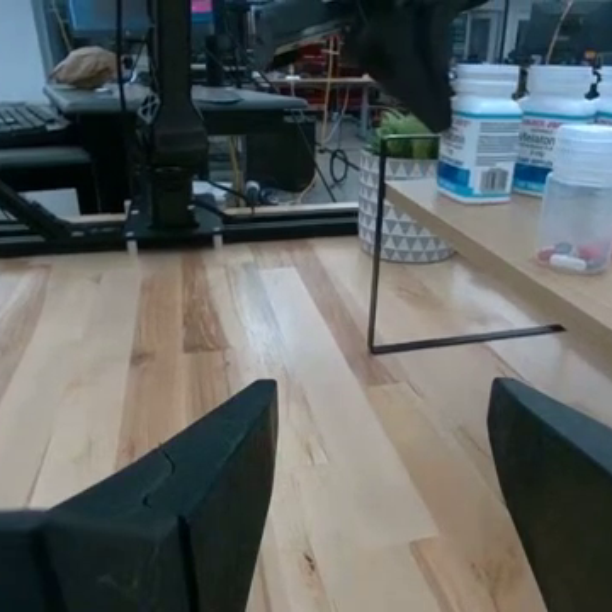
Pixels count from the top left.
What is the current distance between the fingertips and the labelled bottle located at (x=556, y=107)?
Around 32.5 cm to the labelled bottle located at (x=556, y=107).

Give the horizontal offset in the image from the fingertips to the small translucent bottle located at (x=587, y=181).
Looks like 9.8 cm to the right.

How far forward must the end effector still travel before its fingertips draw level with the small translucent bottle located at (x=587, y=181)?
It's 14.5 cm.

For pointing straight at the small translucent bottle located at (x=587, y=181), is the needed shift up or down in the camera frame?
Needs to go up.

